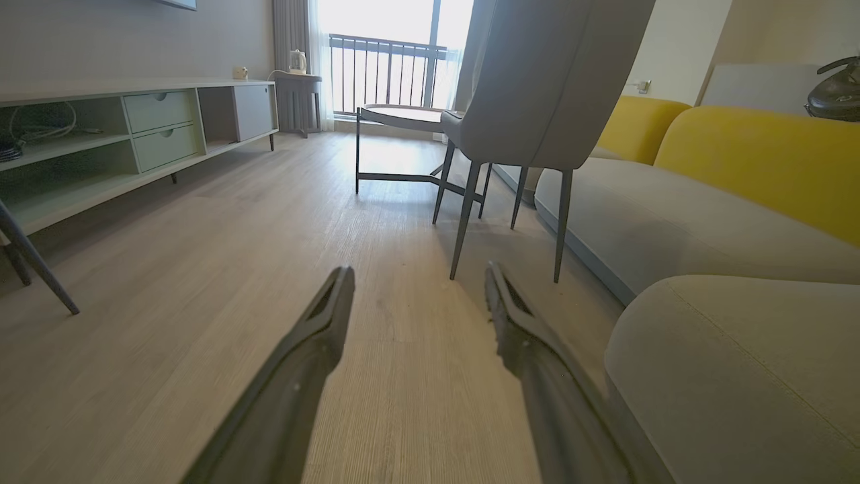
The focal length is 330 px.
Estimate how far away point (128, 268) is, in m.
1.029
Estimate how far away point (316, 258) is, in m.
1.195
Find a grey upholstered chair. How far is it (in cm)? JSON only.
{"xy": [537, 81], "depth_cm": 87.2}
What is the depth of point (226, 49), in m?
2.534
